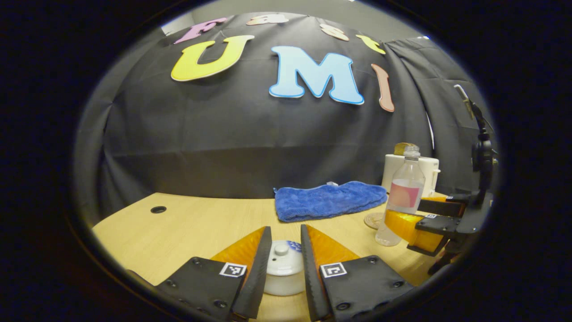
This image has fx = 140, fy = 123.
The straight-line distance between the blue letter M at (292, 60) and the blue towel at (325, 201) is 0.594 m.
